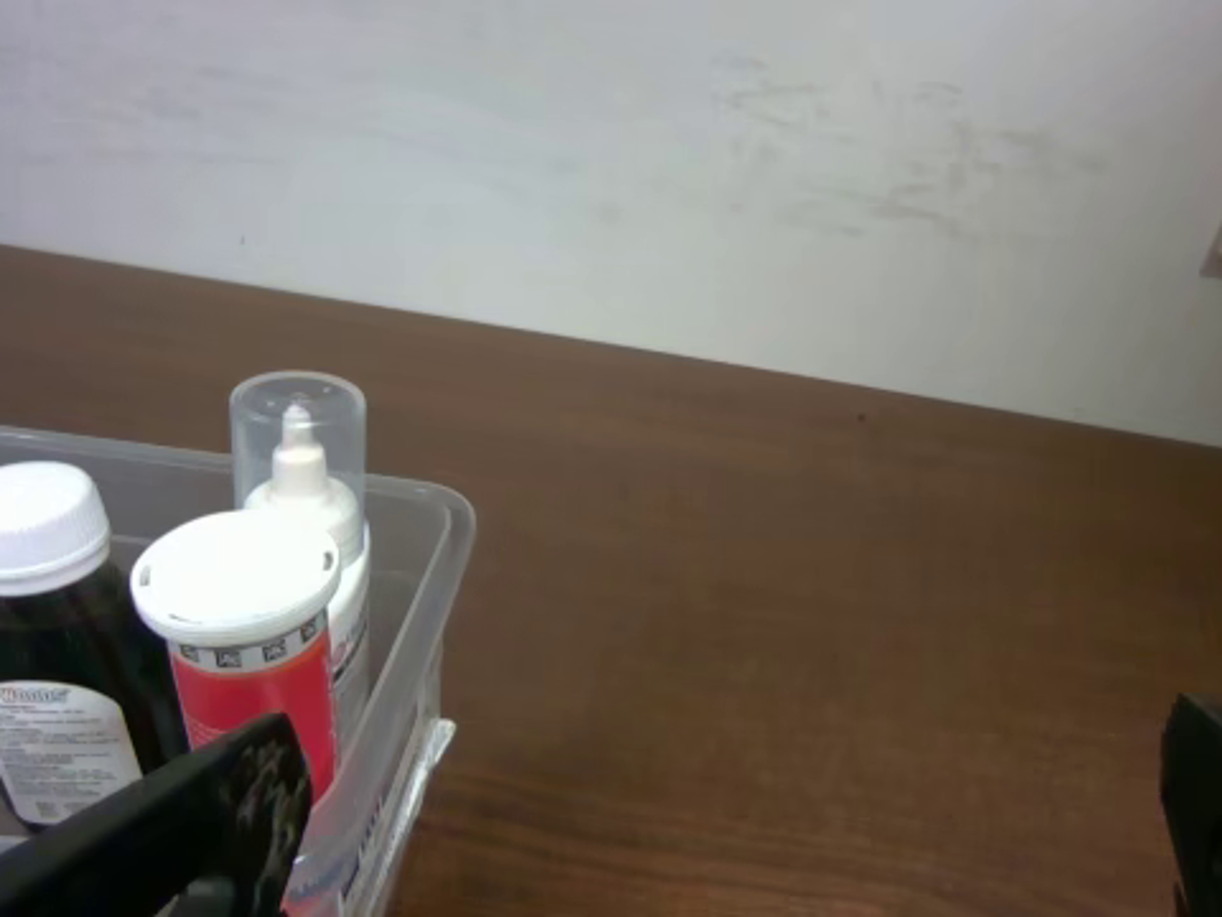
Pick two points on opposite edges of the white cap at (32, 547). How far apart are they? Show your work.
True size ~ 3.3 cm
Edges: (6, 467), (47, 593)
Size in the image = sqrt((47 - 6)**2 + (593 - 467)**2) = 133 px
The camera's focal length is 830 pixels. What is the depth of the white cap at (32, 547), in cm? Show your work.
Depth = focal length * true size / size in the image = 830 * 3.3 / 133 = 20.6 cm
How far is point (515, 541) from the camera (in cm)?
40.0
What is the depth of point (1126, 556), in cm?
47.4
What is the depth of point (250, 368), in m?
0.51
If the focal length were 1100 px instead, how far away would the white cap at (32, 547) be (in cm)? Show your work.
Depth = focal length * true size / size in the image = 1100 * 3.3 / 133 = 27.3 cm
